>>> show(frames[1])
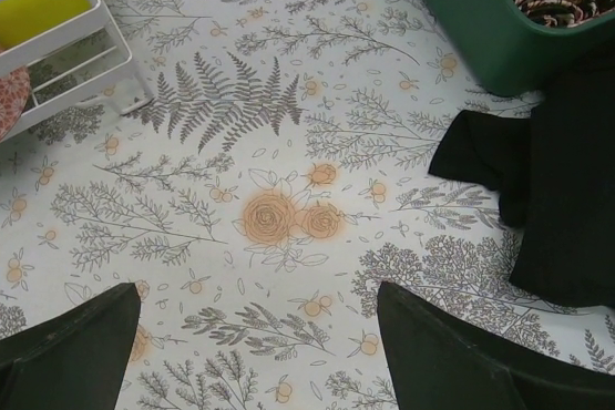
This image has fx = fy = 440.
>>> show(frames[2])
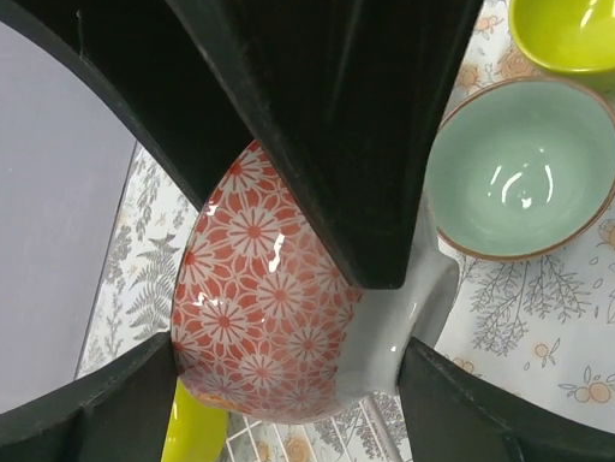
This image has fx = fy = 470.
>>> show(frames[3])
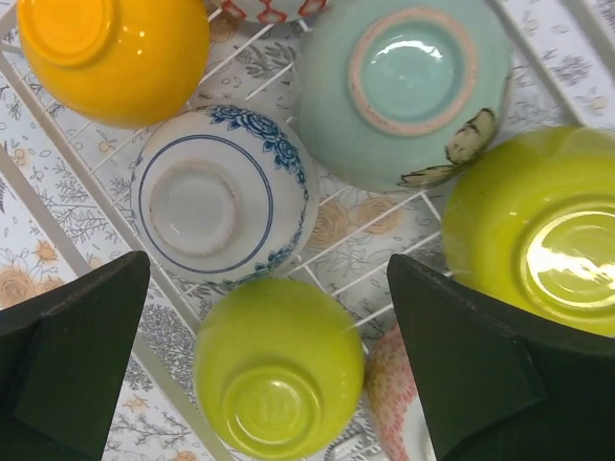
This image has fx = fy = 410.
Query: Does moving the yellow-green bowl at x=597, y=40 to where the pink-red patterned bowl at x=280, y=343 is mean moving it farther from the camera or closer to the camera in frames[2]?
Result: Closer.
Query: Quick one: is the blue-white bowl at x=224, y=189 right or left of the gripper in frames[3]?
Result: Left.
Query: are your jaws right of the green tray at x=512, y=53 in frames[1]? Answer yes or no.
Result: No.
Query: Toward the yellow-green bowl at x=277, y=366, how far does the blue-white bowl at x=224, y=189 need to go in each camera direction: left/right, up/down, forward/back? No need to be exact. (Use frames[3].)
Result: Right: 3cm, down: 9cm and forward: 1cm.
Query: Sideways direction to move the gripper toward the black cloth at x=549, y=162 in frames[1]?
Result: Right.
